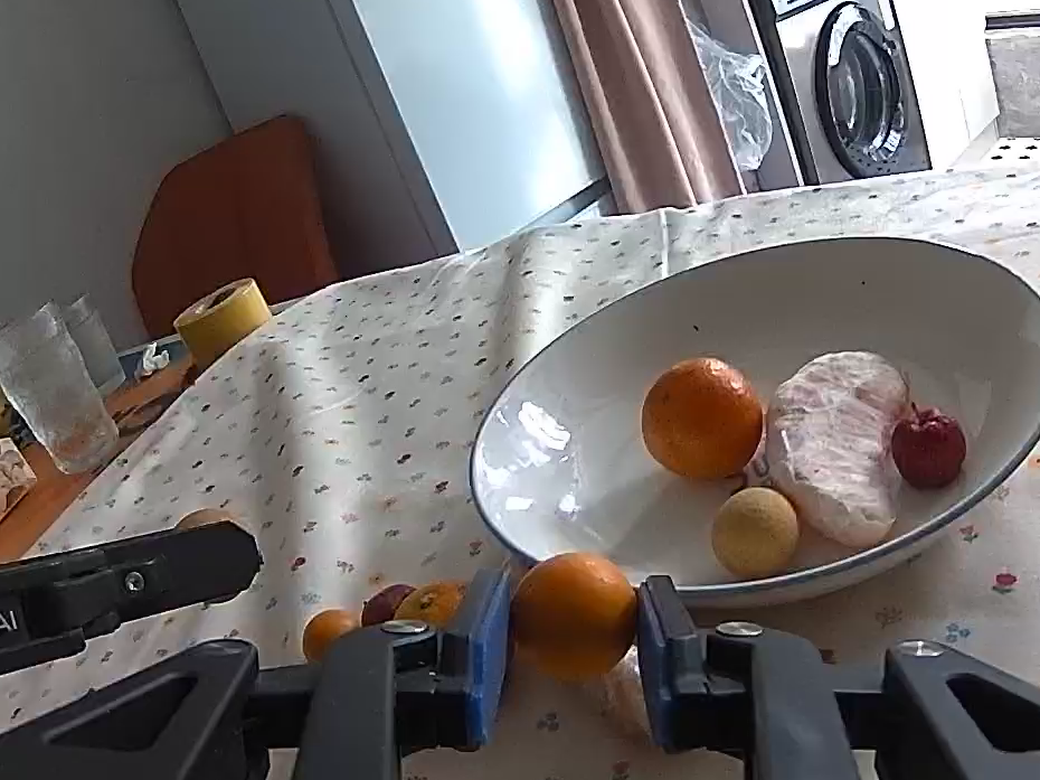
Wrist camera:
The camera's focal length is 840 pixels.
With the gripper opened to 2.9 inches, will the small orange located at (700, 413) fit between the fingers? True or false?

true

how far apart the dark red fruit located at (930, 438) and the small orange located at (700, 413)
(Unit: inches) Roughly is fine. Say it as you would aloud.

three inches

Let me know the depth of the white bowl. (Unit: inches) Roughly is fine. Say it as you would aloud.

twelve inches

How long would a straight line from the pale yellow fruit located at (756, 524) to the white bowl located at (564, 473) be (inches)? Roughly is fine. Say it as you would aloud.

four inches

